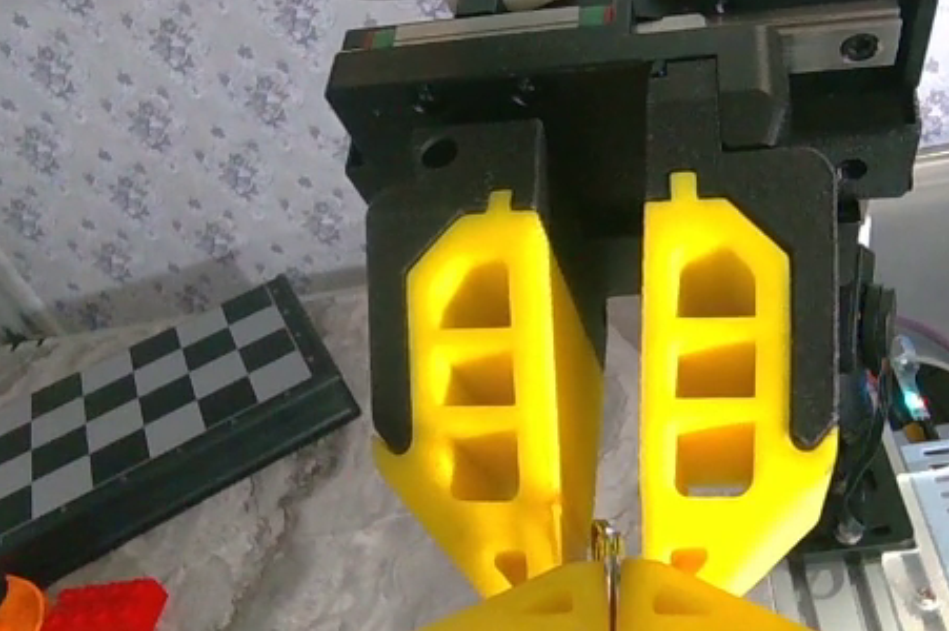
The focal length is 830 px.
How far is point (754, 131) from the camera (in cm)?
11.3
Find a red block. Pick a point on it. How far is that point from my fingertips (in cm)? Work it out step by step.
Where the fingertips would meet: at (608, 614), depth ≈ 9.3 cm
Red block: at (108, 613), depth ≈ 49.7 cm
Ahead = object depth - fingertip depth = 49.7 - 9.3 = 40.4 cm
Right of the fingertips ≈ -29.9 cm
Down from the fingertips ≈ 15.3 cm
Straight-line distance = √(ahead² + right² + down²) = √(40.4² + (-29.9)² + 15.3²) = 52.5 cm
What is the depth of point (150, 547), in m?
0.557
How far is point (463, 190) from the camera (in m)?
0.122
